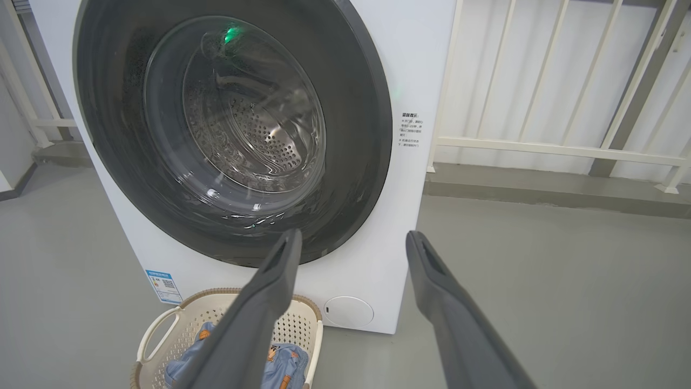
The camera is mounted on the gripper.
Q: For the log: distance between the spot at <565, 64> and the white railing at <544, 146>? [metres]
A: 0.338 metres
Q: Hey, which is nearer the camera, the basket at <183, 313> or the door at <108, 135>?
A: the door
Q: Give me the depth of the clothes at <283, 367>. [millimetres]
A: 459 millimetres
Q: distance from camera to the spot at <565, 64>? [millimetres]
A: 1044 millimetres
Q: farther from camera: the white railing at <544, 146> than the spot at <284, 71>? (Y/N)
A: Y
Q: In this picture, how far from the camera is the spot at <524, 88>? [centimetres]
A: 112.4 centimetres
